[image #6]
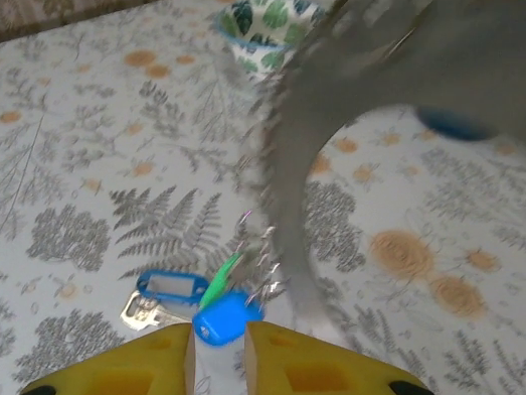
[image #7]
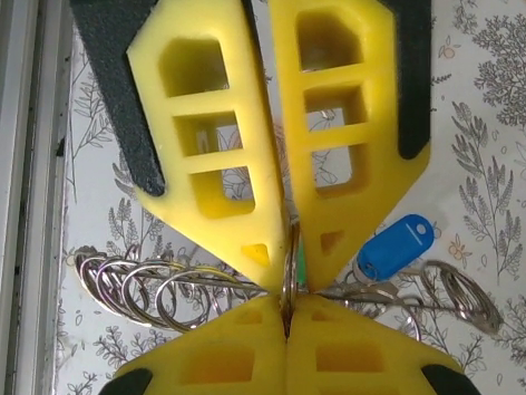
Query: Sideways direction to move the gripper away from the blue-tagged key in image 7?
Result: Left
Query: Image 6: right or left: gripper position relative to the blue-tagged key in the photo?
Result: Right
